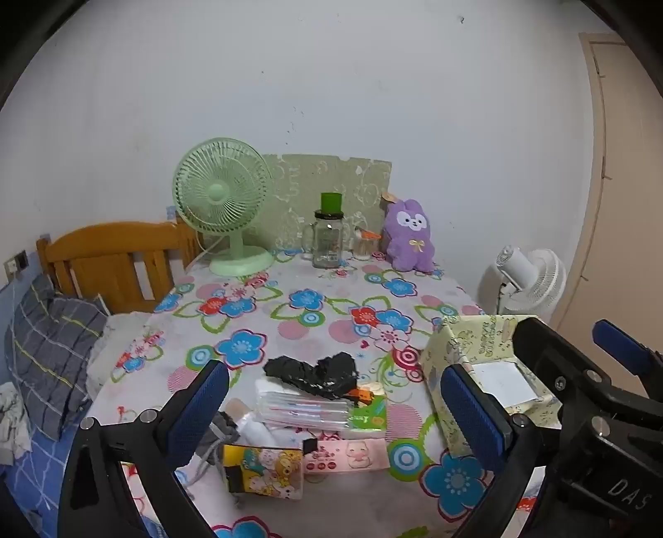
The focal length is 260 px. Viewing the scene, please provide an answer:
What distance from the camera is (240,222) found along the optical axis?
509 millimetres

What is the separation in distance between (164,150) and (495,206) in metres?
1.111

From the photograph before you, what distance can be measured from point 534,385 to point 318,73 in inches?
33.76

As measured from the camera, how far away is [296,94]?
54.2 cm

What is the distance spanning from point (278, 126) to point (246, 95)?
14.0 centimetres

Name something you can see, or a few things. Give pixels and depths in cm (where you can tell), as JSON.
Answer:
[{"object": "clear tissue pack", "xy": [298, 407]}, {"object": "flowered tabletop", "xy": [315, 315], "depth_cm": 46.5}, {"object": "grey drawstring cloth", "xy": [215, 434], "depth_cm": 21.0}]

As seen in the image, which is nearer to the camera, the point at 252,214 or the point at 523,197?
the point at 252,214

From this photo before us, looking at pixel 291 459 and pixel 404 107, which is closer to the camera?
pixel 291 459

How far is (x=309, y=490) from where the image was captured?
0.634 ft

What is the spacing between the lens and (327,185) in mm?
684

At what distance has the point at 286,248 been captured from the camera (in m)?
0.758

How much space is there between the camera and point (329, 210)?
1.940ft

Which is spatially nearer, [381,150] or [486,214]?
[381,150]

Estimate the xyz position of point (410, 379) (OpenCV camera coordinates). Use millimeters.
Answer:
(108, 128, 336)

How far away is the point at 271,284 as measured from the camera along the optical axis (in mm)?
557

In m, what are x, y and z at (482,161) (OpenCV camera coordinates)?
(0.496, -0.429, 0.672)

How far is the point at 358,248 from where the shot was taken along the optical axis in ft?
2.316

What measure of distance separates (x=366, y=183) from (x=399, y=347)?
0.498 meters
